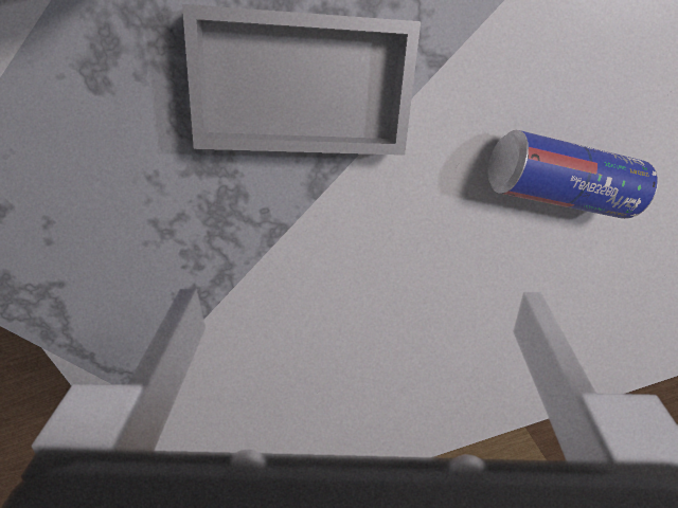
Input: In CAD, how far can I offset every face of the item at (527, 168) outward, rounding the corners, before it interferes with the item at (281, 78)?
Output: About 3.4 in
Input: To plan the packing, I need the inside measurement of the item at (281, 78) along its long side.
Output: About 5.7 in
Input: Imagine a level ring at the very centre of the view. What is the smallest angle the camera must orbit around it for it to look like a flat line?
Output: About 64°
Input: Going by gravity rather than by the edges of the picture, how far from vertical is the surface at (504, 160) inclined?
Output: About 0°
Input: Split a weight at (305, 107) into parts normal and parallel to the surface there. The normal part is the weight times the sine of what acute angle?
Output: About 90°
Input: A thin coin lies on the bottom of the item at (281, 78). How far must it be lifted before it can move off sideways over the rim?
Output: About 0.9 in
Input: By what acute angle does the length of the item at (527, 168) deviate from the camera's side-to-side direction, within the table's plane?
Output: About 13°
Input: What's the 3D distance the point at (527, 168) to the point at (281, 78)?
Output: About 8.0 in
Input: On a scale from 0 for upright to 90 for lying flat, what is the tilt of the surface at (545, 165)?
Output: About 75°
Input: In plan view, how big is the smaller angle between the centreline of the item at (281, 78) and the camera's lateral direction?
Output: About 3°
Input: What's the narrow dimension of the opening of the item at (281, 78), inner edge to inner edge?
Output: About 3.1 in
